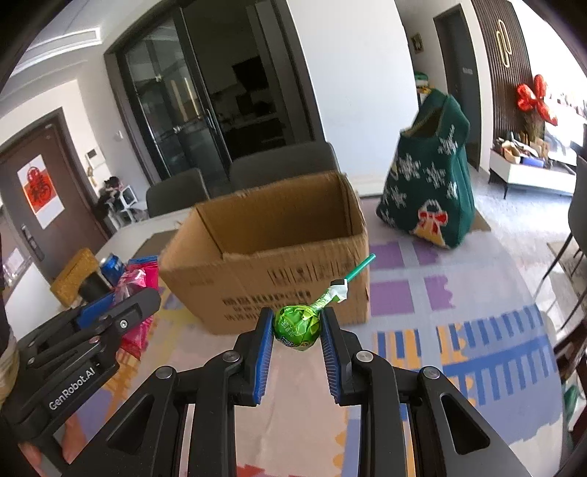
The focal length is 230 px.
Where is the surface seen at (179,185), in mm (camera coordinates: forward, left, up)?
(860, 513, 292)

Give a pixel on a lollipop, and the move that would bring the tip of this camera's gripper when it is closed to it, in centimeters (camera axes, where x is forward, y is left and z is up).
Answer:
[298, 324], offset (-2.6, 0.0, 0.3)

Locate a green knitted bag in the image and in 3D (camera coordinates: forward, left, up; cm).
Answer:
(429, 187), at (28.6, -19.7, 9.8)

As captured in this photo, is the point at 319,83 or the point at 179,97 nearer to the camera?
the point at 319,83

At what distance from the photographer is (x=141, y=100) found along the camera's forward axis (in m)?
1.216

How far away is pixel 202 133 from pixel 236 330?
1.632m

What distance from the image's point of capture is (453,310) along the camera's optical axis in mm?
246

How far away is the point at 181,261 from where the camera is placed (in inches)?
10.61

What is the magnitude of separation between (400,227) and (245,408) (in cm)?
37.2

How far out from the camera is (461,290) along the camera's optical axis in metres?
0.263

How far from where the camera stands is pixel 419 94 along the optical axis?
8.013 feet

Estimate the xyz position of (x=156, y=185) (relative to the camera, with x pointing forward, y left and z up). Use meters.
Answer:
(0.885, 0.662, 0.316)

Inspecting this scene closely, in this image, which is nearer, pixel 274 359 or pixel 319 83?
pixel 274 359

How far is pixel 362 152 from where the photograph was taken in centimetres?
123.4

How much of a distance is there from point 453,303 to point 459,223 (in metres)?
0.124

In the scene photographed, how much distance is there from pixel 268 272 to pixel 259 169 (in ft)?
1.884

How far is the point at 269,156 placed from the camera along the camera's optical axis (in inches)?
26.67

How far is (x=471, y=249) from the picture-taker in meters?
0.308

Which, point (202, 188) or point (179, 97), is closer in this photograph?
point (202, 188)
